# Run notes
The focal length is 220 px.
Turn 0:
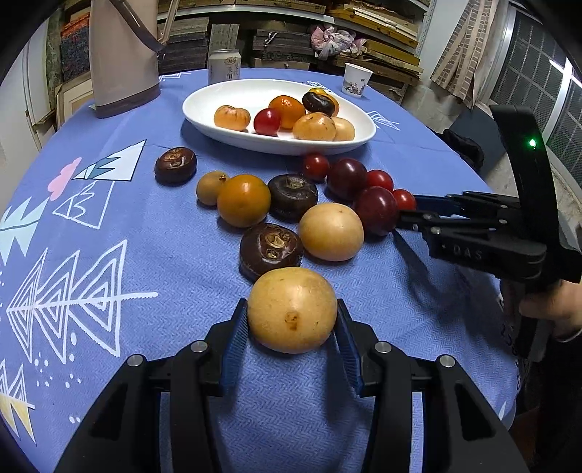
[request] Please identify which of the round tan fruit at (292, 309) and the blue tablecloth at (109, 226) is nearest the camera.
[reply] The round tan fruit
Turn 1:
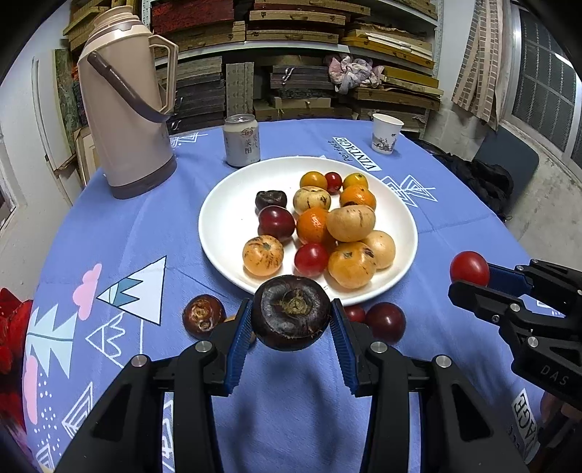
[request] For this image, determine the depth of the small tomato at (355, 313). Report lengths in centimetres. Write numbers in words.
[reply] Eighteen centimetres
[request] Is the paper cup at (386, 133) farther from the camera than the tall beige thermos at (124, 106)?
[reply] Yes
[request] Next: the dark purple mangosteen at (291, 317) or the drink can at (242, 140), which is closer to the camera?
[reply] The dark purple mangosteen
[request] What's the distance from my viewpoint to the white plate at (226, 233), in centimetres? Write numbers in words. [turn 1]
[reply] Twenty-five centimetres
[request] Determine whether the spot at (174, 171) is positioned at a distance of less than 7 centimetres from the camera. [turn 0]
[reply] No
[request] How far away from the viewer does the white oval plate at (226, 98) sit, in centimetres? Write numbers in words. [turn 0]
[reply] Twenty-eight centimetres
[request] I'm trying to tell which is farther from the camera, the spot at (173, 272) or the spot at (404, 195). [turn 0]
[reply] The spot at (404, 195)
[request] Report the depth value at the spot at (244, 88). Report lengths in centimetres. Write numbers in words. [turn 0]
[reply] Thirty centimetres
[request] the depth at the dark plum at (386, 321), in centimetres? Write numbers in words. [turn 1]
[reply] Sixteen centimetres
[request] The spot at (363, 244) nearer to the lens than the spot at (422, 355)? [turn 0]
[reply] No
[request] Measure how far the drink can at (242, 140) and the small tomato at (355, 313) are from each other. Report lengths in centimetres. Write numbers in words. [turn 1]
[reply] Thirty-two centimetres
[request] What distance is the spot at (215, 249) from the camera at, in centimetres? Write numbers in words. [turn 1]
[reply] Twenty-two centimetres
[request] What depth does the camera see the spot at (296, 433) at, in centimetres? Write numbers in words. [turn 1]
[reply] Thirteen centimetres
